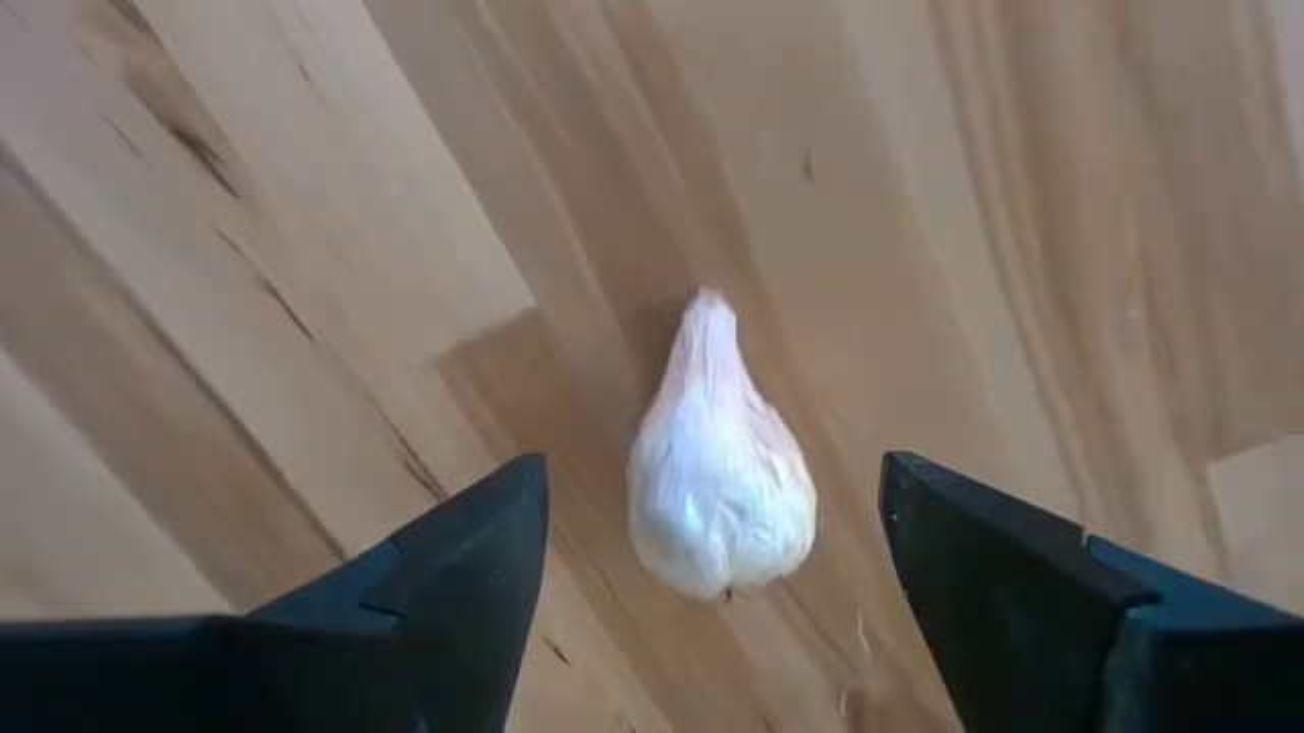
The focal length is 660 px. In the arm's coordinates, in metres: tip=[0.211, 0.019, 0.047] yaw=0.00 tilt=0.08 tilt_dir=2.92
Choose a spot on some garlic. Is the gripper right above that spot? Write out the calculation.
Garlic: at (722, 489)
Going straight down, the gripper lands at: (726, 411)
Error right in the image: about 0.000 m
Error up in the image: about -0.012 m
Image right, in the arm's axes = (cos(yaw), sin(yaw)) = (cos(0.00), sin(0.00)) = (1.000, 0.000)
Image up, in the arm's axes = (-sin(yaw), cos(yaw)) = (0.000, 1.000)
Move = error right * image right + error up * image up = 0.000 * (1.000, 0.000) + (-0.012) * (0.000, 1.000) = (0.000, -0.012) m
Target = tip + move = (0.211, 0.019) + (0.000, -0.012) = (0.211, 0.007) m
Length of the move = sqrt(0.000^2 + (-0.012)^2) = 0.012 m
Lined up (within 0.02 m)? 0.012 < 0.02, so yes
